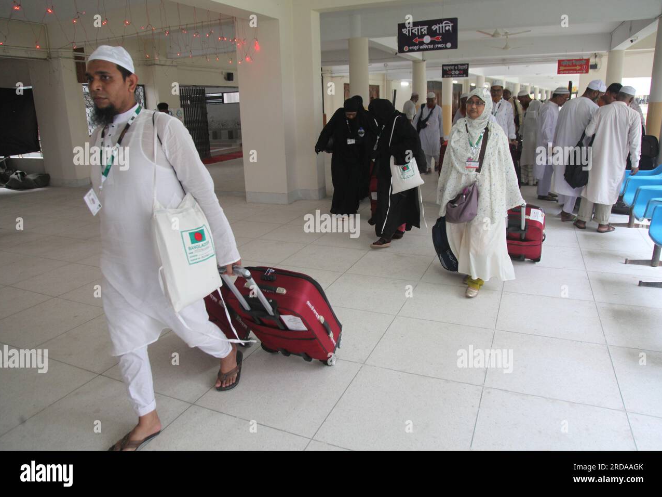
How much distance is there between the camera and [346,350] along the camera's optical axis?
288cm

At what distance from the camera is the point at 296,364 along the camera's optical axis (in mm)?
2760

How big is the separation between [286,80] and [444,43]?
2492mm

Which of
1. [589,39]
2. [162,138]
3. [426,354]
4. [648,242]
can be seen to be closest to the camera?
[162,138]

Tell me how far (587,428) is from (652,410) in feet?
1.27

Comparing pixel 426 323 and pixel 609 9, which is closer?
pixel 426 323

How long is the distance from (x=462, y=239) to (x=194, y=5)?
417 cm

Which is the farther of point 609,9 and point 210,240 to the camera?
point 609,9

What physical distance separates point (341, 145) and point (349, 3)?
2159 millimetres

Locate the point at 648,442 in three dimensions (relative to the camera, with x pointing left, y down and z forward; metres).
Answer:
(-1.37, 0.83, 2.02)

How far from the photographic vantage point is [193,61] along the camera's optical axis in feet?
41.7

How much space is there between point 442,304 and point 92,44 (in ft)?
30.3

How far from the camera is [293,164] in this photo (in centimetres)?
741

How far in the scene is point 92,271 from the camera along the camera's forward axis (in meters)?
4.45

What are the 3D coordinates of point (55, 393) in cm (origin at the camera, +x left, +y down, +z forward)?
(150, 79, 256)

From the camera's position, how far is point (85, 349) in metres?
3.00

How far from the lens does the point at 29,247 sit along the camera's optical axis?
540 cm

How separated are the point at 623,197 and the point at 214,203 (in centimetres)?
476

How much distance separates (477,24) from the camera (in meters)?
10.6

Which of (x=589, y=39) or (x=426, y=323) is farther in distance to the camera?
(x=589, y=39)

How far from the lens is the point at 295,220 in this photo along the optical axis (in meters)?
6.24

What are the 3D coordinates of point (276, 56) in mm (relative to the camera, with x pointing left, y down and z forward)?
(786, -2757, 6755)

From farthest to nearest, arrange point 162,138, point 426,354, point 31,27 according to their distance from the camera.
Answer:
point 31,27 → point 426,354 → point 162,138
